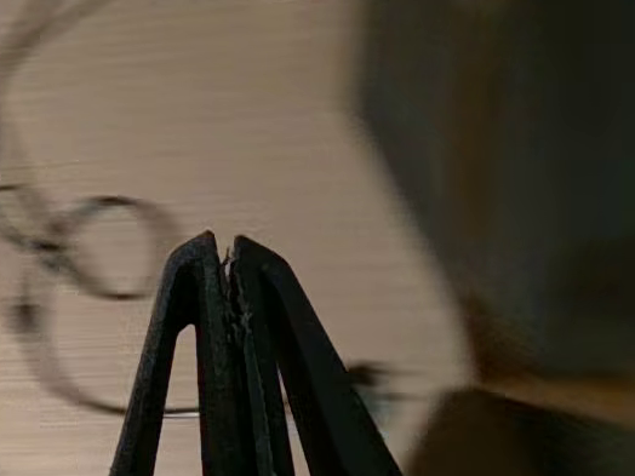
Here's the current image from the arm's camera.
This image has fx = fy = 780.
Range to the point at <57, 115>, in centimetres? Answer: Estimated at 46.8 cm.
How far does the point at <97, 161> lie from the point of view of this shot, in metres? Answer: Close to 0.453 m.
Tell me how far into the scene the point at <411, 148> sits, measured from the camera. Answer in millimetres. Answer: About 398 mm.
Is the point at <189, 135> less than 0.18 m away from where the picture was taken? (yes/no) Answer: no
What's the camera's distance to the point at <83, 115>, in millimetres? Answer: Its depth is about 467 mm.
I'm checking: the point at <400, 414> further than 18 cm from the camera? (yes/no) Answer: yes
